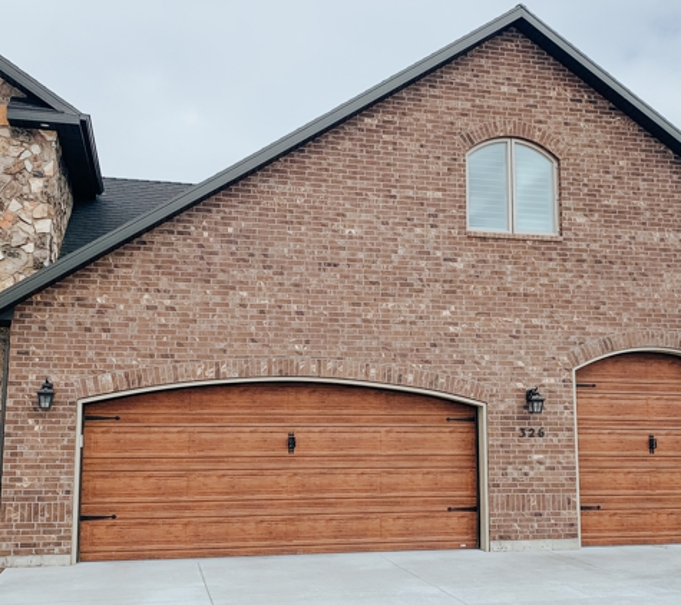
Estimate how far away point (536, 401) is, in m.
11.45
